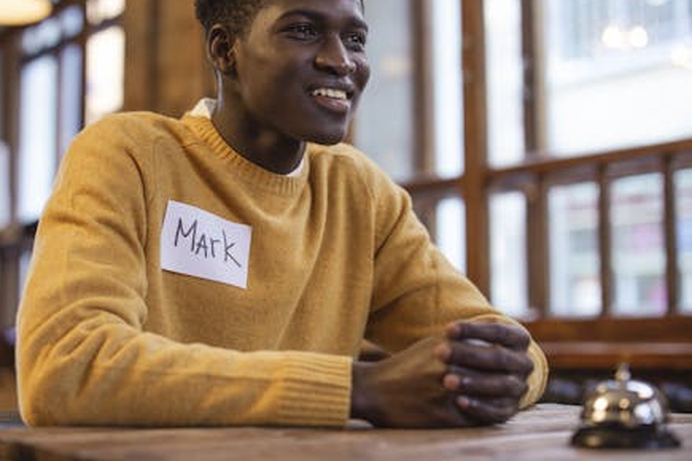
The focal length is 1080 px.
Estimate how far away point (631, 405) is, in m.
1.024
